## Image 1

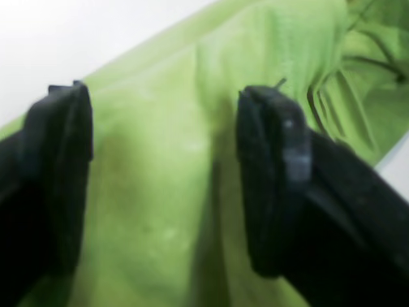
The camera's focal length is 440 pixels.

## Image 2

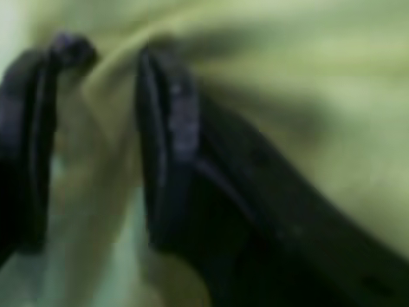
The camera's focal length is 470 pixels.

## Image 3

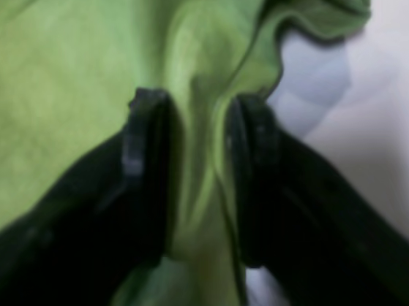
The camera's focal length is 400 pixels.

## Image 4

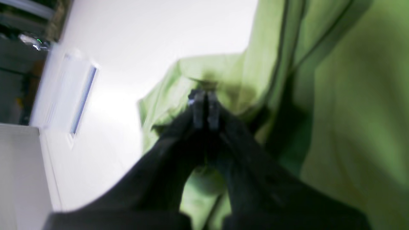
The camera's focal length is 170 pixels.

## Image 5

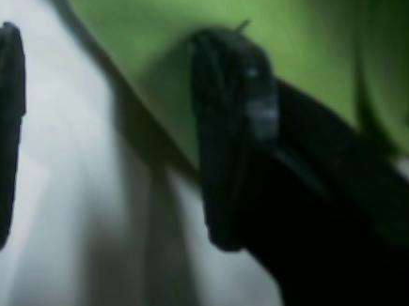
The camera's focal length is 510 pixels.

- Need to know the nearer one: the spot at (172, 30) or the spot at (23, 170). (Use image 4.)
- The spot at (172, 30).
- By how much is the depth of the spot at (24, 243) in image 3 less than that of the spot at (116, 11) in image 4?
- 366 mm.
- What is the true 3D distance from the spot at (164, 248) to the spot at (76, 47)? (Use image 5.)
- 56 mm.
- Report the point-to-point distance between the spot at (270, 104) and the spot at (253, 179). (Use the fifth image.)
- 12 mm.
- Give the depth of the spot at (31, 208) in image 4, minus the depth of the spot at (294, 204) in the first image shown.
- 411 mm.
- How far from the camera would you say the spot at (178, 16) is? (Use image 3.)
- 114 mm.
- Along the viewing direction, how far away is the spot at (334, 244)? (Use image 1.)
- 72 mm.
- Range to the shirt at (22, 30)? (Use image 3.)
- 130 mm.
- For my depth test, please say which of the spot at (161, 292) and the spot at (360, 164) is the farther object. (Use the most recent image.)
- The spot at (161, 292).
